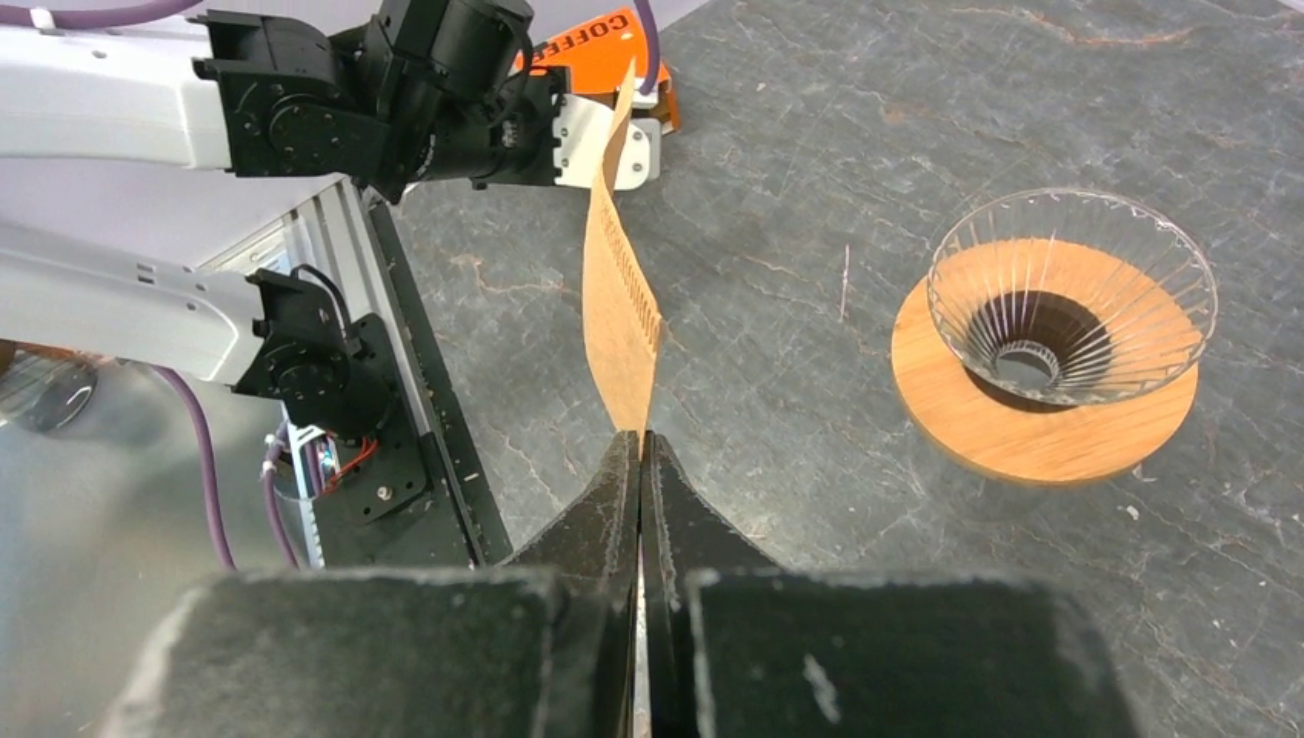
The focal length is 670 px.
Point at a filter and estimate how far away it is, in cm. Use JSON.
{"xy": [1071, 277], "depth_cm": 28.9}
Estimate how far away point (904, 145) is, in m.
0.538
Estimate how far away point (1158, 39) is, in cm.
51.3
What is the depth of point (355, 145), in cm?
35.8
